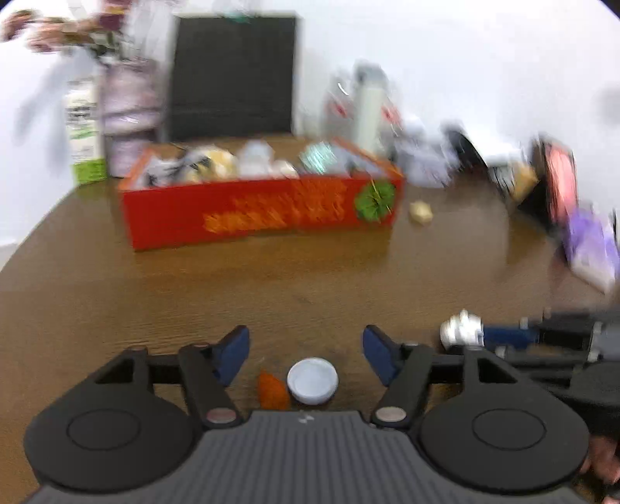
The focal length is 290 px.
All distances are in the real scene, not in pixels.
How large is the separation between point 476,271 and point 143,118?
58.3cm

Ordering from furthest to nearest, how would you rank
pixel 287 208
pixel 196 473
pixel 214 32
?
pixel 214 32 > pixel 287 208 > pixel 196 473

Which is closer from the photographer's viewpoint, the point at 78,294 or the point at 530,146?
the point at 78,294

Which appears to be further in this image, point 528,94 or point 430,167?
point 528,94

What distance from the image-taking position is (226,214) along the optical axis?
0.919 feet

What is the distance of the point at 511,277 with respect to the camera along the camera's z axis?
11.19 inches

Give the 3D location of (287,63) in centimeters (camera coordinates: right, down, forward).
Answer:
(-3.8, -37.0, 45.5)

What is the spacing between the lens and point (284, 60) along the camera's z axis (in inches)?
17.75

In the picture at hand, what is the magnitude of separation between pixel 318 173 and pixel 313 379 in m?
0.361

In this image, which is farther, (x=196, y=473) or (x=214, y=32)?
(x=214, y=32)

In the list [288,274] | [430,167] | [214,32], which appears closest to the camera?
[288,274]

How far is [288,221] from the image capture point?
12.18 inches

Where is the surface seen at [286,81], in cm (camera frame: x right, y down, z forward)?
(-4.1, -33.8, 47.4)

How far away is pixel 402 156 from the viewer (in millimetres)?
562

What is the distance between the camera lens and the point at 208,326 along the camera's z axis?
0.653ft

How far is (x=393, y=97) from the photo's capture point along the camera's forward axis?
62.1 cm

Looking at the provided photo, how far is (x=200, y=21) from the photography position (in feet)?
1.211

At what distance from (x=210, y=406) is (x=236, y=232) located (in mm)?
249

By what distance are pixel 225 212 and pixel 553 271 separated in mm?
437

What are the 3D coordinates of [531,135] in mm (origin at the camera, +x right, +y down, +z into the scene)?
(899, -501, 825)

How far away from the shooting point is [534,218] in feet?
1.478

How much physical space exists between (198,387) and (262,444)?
0.029 metres

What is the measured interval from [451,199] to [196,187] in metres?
0.445
